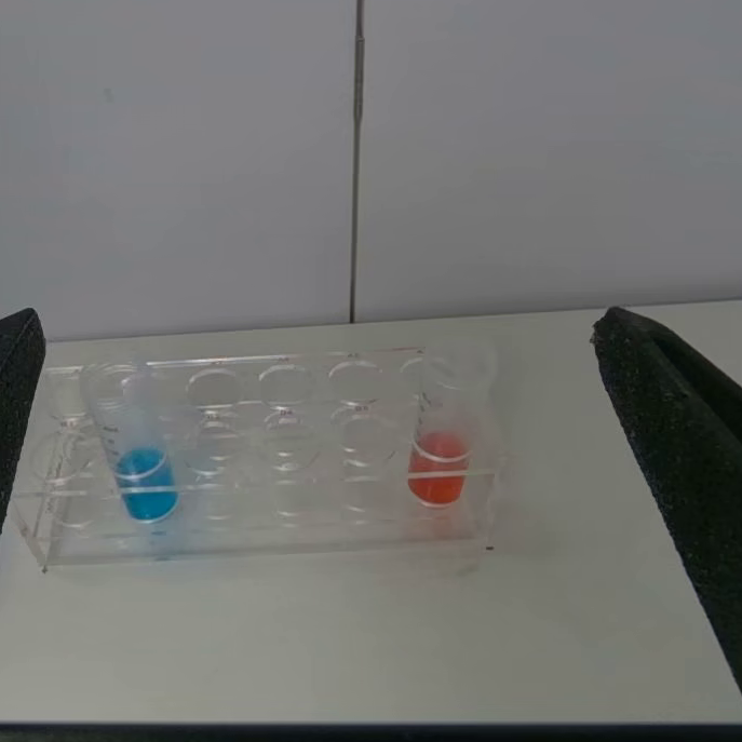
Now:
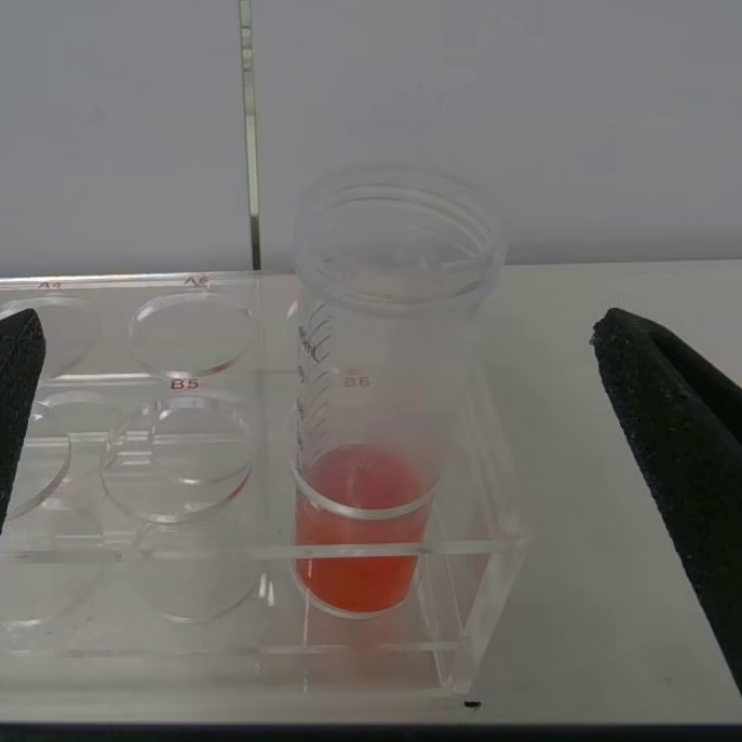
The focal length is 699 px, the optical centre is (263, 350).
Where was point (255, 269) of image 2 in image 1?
[349, 322]
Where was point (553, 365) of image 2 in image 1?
[534, 370]
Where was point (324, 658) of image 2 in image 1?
[416, 529]
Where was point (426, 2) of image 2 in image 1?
[455, 173]
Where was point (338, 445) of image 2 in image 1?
[431, 429]
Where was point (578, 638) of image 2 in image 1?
[541, 516]
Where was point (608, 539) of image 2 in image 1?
[560, 468]
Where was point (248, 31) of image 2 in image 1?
[354, 192]
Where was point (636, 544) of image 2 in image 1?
[575, 470]
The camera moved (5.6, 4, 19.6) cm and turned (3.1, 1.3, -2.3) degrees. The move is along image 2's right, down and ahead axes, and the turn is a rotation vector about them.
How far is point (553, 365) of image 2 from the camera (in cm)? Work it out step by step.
In image 1: (534, 370)
Lens distortion: small
With the camera's turn undone = (534, 370) rotated by (-3.1, -1.3, 2.3) degrees = (515, 418)
Disparity in y = 418 - 365 = 53 px
Pixels from centre = 418 - 350 = 68 px
Depth = (focal length * move down - pixels from centre * move ahead) / disparity = (699 * 4 - 68 * 19.6) / 53 = (2796 - 1332.8) / 53 = 1463.2 / 53 = 27.6 cm
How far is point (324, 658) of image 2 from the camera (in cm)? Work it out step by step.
In image 1: (416, 529)
Lens distortion: small
With the camera's turn undone = (416, 529) rotated by (-3.1, -1.3, 2.3) degrees = (394, 575)
Disparity in y = 575 - 658 = -83 px
Pixels from centre = 575 - 350 = 225 px
Depth = (focal length * move down - pixels from centre * move ahead) / disparity = (699 * 4 - 225 * 19.6) / (-83) = (2796 - 4410) / (-83) = -1614 / (-83) = 19.4 cm
